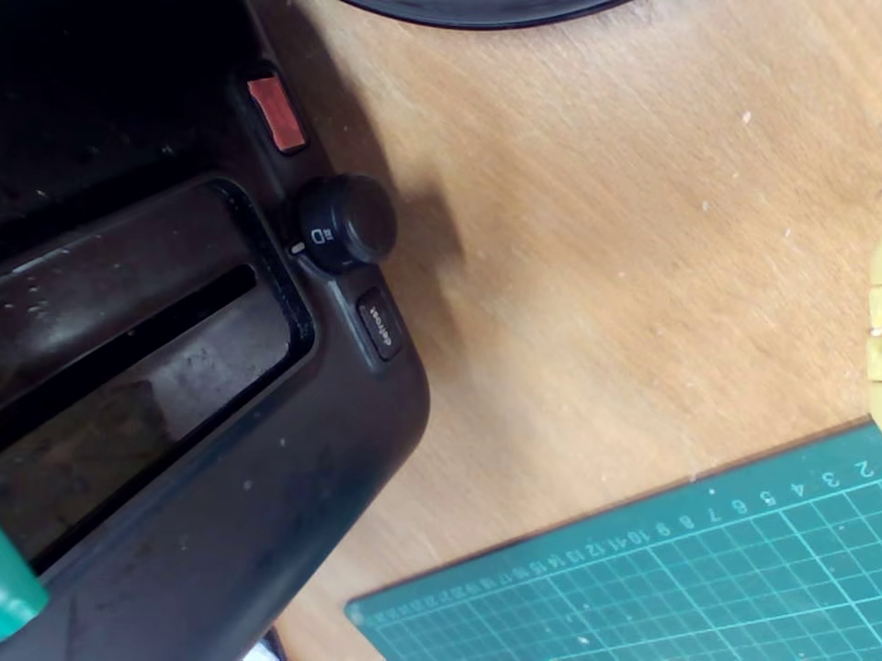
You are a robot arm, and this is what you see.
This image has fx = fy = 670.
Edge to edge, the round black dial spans 3.7 cm.
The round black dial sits 25.0 cm from the camera.
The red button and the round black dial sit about 5.4 cm from each other.
